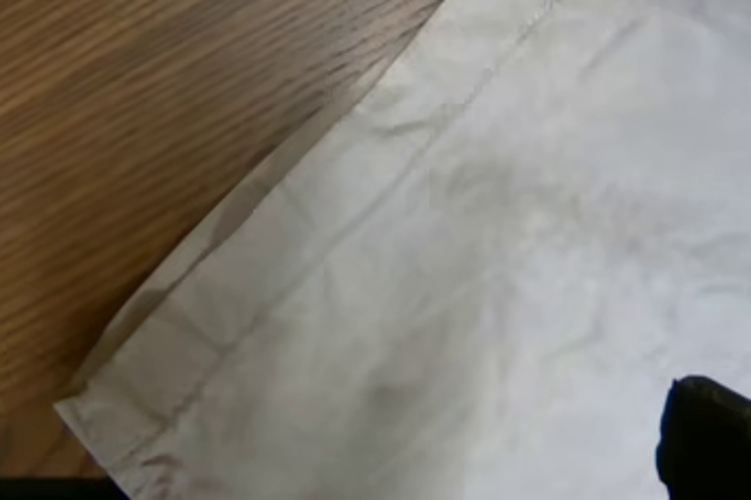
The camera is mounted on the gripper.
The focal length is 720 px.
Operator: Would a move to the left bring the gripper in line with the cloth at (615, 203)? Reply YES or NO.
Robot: NO
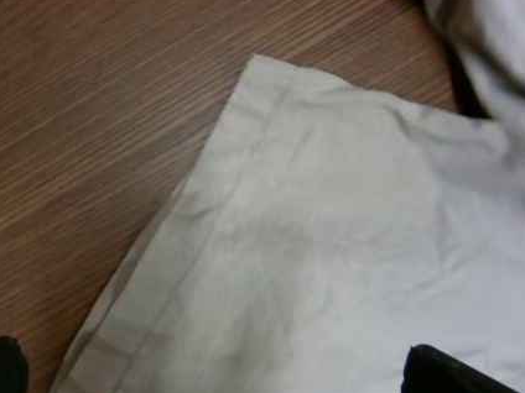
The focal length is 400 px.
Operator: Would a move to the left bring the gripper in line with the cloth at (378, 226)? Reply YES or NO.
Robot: NO
